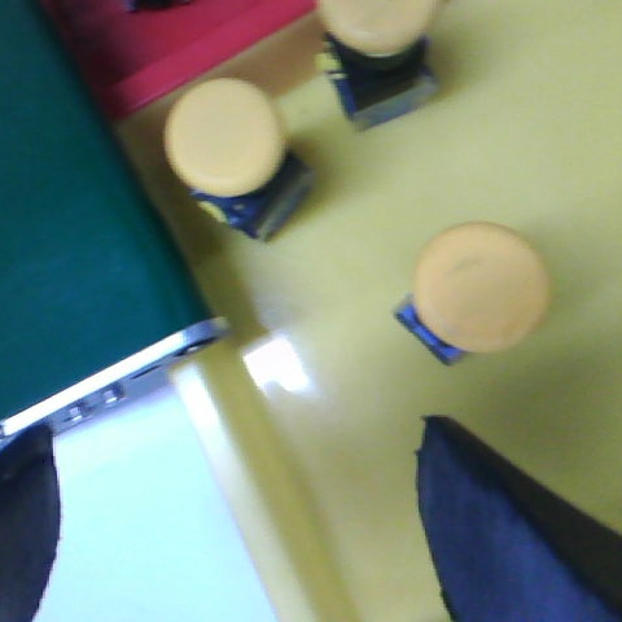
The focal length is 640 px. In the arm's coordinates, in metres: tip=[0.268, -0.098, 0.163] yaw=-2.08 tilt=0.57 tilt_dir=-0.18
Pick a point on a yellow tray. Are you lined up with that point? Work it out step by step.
Yellow tray: at (550, 167)
Where the gripper would land: (324, 434)
Gap right in the picture: about 0.095 m
Gap up in the picture: about 0.103 m
Picture right, in the arm's axes = (cos(yaw), sin(yaw)) = (cos(-2.08), sin(-2.08)) = (-0.487, -0.873)
Picture up, in the arm's axes = (-sin(yaw), cos(yaw)) = (0.873, -0.487)
Move = gap right * picture right + gap up * picture up = 0.095 * (-0.487, -0.873) + 0.103 * (0.873, -0.487) = (0.044, -0.133) m
New position = tip + move = (0.268, -0.098) + (0.044, -0.133) = (0.312, -0.231) m
Length of the move = sqrt(0.044^2 + (-0.133)^2) = 0.140 m
Lined up (within 0.02 m)? 0.140 >= 0.02, so no
